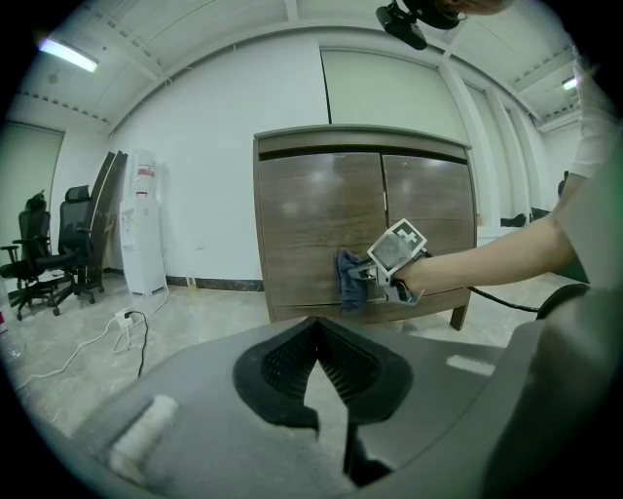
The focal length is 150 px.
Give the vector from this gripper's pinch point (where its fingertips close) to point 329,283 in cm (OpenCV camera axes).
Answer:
(4.1, 5.2, 30.5)

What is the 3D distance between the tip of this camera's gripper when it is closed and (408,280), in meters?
0.225

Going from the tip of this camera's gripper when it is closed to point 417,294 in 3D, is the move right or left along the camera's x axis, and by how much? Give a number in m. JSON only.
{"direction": "right", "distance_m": 0.207}

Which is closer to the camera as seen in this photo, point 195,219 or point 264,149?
point 264,149

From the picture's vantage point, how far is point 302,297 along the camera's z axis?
1.390ft

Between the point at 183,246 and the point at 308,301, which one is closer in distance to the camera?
the point at 308,301

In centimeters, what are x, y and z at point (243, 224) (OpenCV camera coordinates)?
(-47.1, -15.3, 94.5)

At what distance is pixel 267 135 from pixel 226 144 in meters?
0.838

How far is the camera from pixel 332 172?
0.377 m

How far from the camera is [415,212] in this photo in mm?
373

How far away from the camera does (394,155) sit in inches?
14.09

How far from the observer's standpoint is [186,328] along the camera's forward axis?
1.723ft

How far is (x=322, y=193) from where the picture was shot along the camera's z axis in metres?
0.385

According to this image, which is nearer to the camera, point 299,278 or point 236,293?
point 299,278

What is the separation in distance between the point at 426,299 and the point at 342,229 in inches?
14.54

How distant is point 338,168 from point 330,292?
1.173 feet

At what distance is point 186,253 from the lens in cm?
100.3

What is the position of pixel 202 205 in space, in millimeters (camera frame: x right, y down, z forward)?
(-832, -317, 940)

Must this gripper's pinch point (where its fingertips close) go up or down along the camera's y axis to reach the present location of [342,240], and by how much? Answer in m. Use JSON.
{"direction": "up", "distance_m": 0.072}

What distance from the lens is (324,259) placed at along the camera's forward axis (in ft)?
1.335

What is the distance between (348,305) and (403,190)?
1.169 feet

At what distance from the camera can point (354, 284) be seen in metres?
0.360

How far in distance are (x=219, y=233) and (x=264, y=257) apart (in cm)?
78.0

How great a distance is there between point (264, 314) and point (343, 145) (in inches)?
32.22

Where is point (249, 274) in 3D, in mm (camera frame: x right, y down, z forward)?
(-449, 197, 991)
